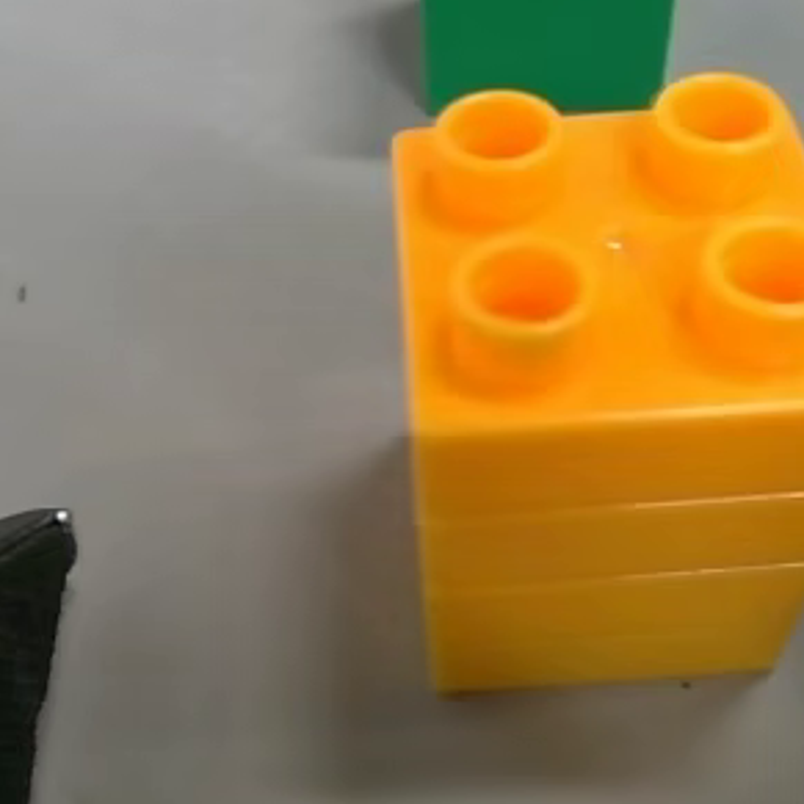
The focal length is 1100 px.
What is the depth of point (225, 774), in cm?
9.2
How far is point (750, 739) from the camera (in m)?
0.090
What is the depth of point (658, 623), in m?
0.085
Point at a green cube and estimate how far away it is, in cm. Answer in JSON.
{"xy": [570, 40], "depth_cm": 13.0}
